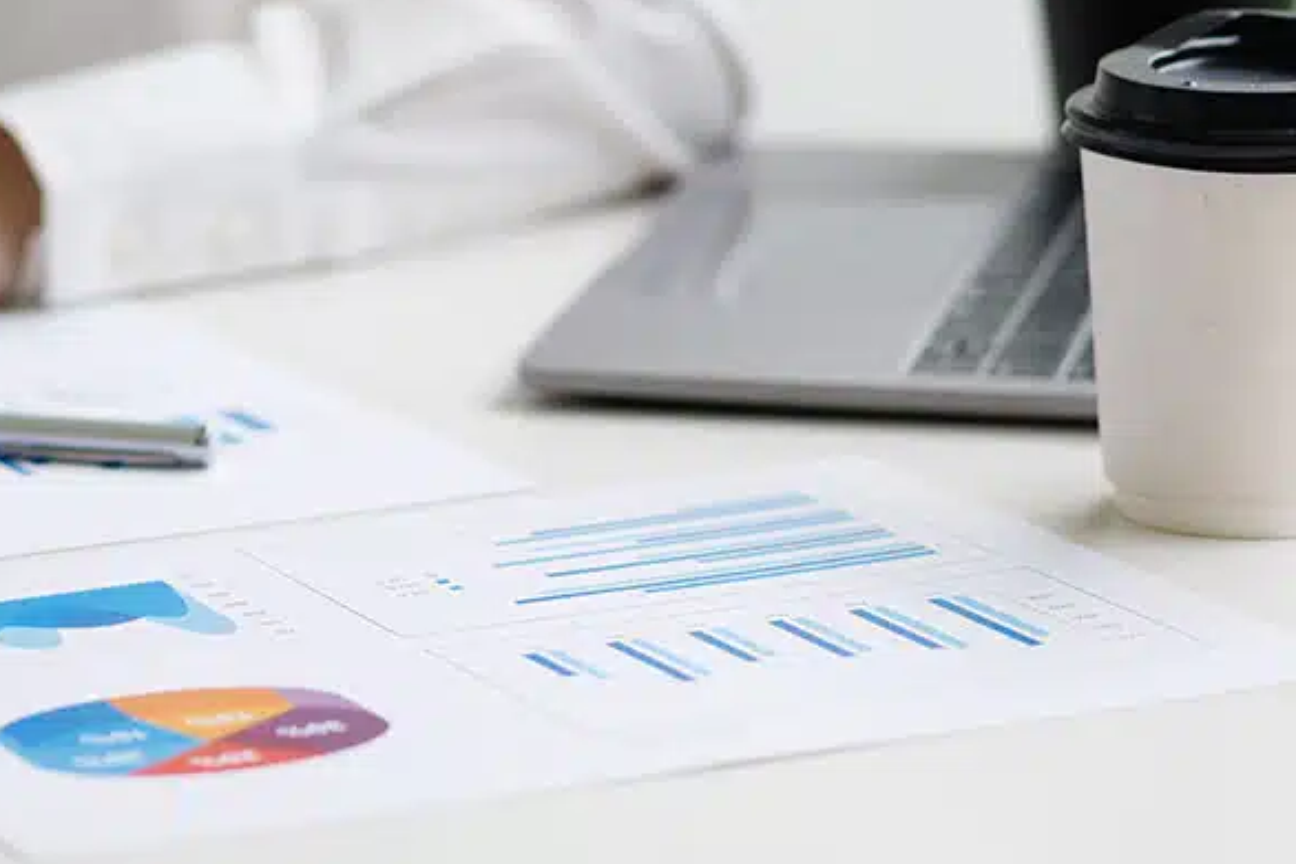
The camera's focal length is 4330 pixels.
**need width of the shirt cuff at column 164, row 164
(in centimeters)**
6.9 cm

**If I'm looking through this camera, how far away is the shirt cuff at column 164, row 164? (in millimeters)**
1276 mm

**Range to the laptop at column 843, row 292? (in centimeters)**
117.9 cm

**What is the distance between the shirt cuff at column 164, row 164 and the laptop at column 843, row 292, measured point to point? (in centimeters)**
21.3 cm

